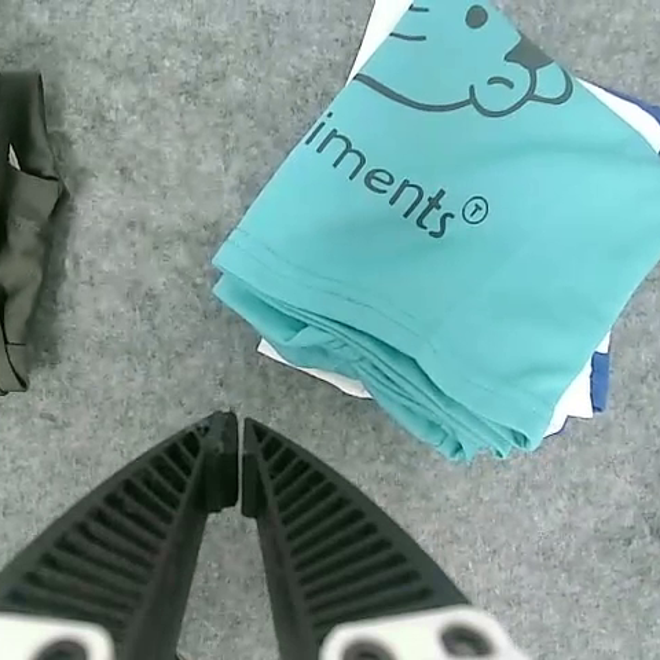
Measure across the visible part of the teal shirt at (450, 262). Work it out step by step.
Physical size ≈ 16.0 cm
Endpoints: (368, 397), (568, 73)
Size in the image = √((568 - 368)² + (397 - 73)²) = 381 px
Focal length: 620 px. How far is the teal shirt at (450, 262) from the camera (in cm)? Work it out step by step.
Depth = focal length · physical size / size in the image = 620 · 16.0 / 381 = 26.0 cm
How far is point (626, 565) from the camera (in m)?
0.316
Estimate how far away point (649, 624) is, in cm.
31.7
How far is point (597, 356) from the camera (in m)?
0.278
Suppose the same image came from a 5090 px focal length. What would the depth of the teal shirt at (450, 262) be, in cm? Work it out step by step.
Depth = focal length · physical size / size in the image = 5090 · 16.0 / 381 = 213.8 cm
